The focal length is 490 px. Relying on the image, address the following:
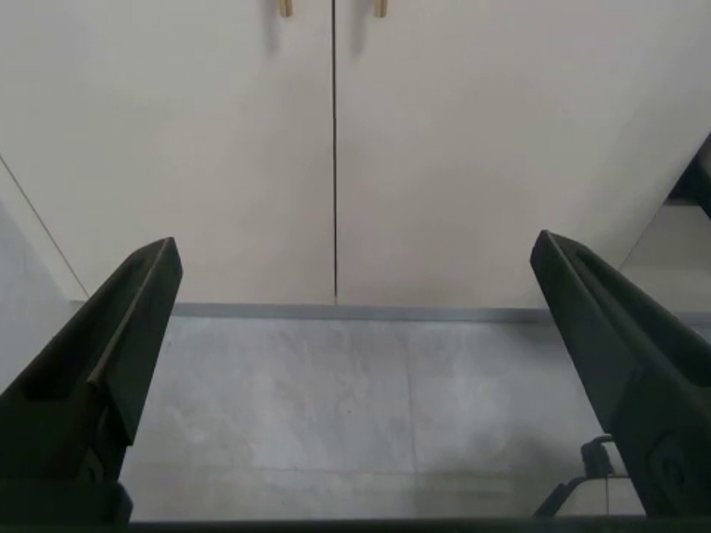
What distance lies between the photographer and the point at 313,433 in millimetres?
710

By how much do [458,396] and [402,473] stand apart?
0.15m

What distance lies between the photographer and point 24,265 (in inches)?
24.50

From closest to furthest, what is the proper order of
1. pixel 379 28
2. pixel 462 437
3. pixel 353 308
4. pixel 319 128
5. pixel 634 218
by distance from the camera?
pixel 379 28 < pixel 319 128 < pixel 634 218 < pixel 462 437 < pixel 353 308

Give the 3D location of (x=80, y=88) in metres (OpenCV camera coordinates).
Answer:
(-0.284, -0.184, 0.475)

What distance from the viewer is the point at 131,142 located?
1.723 ft

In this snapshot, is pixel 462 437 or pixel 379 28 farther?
pixel 462 437

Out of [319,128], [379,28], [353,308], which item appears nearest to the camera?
[379,28]

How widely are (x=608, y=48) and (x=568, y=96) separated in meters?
0.05

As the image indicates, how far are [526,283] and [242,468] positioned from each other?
0.49 metres

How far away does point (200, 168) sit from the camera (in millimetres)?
554

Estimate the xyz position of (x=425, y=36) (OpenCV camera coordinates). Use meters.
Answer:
(0.064, -0.214, 0.454)

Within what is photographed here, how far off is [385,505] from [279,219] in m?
0.41

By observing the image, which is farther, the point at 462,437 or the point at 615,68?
the point at 462,437

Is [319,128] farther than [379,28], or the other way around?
[319,128]

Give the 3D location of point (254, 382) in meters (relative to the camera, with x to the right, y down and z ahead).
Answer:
(-0.164, 0.185, 0.755)

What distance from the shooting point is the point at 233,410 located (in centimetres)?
72.2

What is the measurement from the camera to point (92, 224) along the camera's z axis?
0.61 metres

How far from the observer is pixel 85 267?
0.67 m

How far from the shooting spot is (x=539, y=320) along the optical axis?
85.9cm

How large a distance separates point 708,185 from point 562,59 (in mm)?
238

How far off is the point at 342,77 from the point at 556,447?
1.968 ft

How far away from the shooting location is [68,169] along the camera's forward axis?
0.55m
